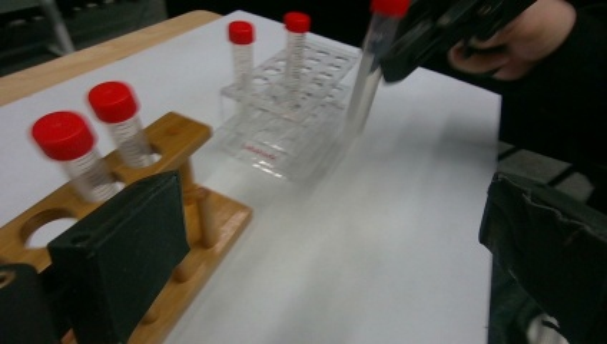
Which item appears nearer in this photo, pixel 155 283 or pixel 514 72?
pixel 155 283

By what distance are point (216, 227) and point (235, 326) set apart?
0.237 feet

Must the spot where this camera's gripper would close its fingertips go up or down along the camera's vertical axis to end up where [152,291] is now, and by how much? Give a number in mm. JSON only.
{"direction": "down", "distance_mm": 21}

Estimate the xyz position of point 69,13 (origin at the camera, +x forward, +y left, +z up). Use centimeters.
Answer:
(190.8, 144.8, 98.2)

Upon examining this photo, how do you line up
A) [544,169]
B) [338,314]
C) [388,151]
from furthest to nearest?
1. [544,169]
2. [388,151]
3. [338,314]

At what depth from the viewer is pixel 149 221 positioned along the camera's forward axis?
0.071 metres

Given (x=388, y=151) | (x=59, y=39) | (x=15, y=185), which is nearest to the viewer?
(x=15, y=185)

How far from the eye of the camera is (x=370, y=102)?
22.6cm

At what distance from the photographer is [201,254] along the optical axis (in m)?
0.222

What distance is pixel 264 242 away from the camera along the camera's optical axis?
25.3cm

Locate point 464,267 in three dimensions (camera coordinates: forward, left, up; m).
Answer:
(0.256, -0.133, -0.078)

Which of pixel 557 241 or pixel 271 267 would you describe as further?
pixel 271 267

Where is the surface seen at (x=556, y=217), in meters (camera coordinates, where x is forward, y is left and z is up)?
(0.065, -0.053, -0.009)

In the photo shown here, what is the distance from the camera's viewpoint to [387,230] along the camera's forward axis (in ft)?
0.905

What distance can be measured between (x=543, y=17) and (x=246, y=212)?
0.266 m

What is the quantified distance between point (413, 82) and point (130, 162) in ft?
1.406

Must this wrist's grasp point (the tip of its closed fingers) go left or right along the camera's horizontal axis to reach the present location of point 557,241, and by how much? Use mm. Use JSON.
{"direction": "right", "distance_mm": 44}

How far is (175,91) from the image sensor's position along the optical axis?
39.1cm

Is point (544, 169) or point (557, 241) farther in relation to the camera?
point (544, 169)

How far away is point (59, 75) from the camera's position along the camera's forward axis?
1.372 ft

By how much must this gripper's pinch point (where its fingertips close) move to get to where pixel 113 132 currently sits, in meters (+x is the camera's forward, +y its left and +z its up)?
(0.043, 0.106, 0.028)

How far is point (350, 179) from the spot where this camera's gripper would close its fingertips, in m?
0.206

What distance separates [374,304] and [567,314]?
17.6 cm

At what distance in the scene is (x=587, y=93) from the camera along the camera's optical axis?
0.270 meters

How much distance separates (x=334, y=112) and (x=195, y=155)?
0.181 metres

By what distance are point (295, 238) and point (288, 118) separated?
100 mm

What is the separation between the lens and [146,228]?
0.070m
